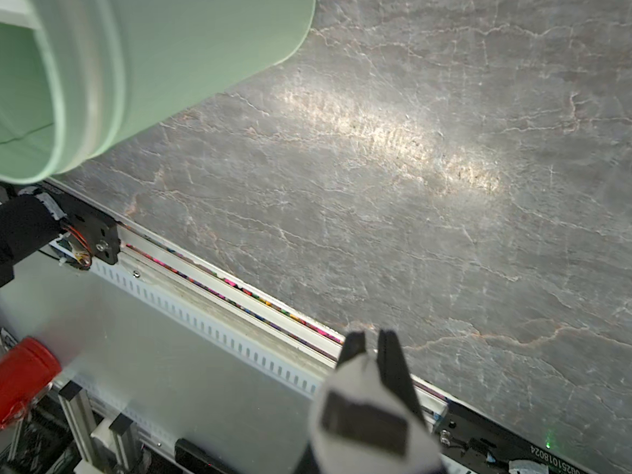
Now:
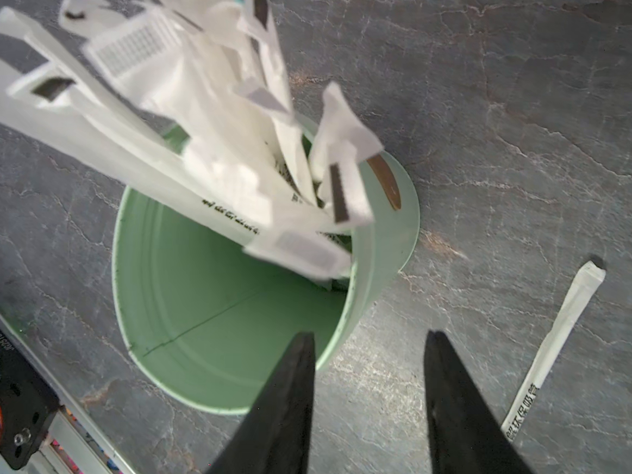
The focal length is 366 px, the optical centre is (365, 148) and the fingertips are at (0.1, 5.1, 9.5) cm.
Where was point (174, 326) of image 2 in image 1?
[19, 127]
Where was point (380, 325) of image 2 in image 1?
[310, 90]
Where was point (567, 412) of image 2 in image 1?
[500, 120]
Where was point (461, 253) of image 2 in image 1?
out of view
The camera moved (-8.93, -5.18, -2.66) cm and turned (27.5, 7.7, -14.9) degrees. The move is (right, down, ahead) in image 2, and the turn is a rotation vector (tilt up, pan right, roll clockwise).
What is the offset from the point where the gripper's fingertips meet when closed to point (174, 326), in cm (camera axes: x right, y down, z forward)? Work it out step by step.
Same point in image 1: (19, 127)
Lens distortion: small
With the camera's turn undone = (19, 127) rotated by (-27.5, -7.7, 14.9) degrees = (-105, 203)
Disparity in x = -105 - 174 = -279 px
Pixels from centre = -105 - 365 = -470 px
Depth = (focal length * move right - pixels from centre * move ahead) / disparity = (366 * (-8.93) - (-470) * (-2.66)) / (-279) = (-3268.38 - 1250.2) / (-279) = -4518.58 / (-279) = 16.2 cm
Right of the camera ~ -8.5 cm
Down from the camera ~ 7.4 cm
Offset = (right, down, depth) - fingertips = (-8.5, 7.4, 16.2) - (0.1, 5.1, 9.5) = (-8.6, 2.3, 6.7) cm
Would the fingertips close on that exact spot? no
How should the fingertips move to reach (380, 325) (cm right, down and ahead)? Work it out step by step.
Same point in image 1: (310, 90)
Lens distortion: small
With the camera's turn undone = (310, 90) rotated by (-27.5, -7.7, 14.9) degrees = (249, 249)
Disparity in x = 249 - 380 = -131 px
Pixels from centre = 249 - 365 = -116 px
Depth = (focal length * move right - pixels from centre * move ahead) / disparity = (366 * (-8.93) - (-116) * (-2.66)) / (-131) = (-3268.38 - 308.56) / (-131) = -3576.94 / (-131) = 27.3 cm
Right of the camera ~ 1.1 cm
Down from the camera ~ 12.3 cm
Offset = (right, down, depth) - fingertips = (1.1, 12.3, 27.3) - (0.1, 5.1, 9.5) = (1.0, 7.2, 17.8) cm
Would the fingertips close on that exact spot? no
